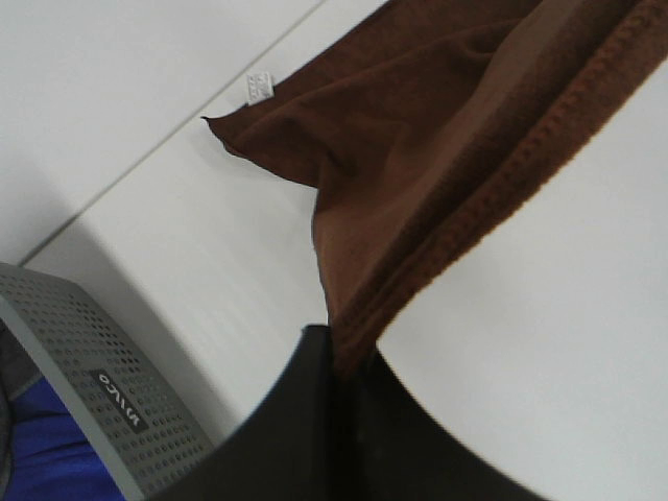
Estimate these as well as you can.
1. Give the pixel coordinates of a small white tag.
column 258, row 86
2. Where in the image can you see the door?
No door visible
